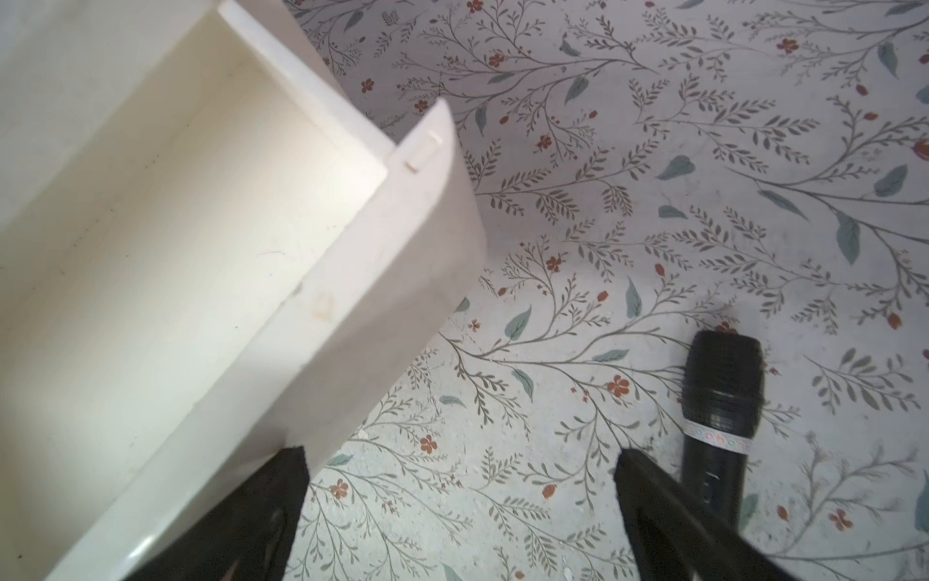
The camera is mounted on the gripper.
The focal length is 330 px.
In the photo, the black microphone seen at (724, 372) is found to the right of the gripper.
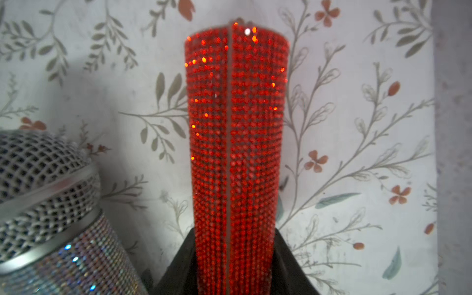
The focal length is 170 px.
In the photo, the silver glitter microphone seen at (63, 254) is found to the left of the gripper.
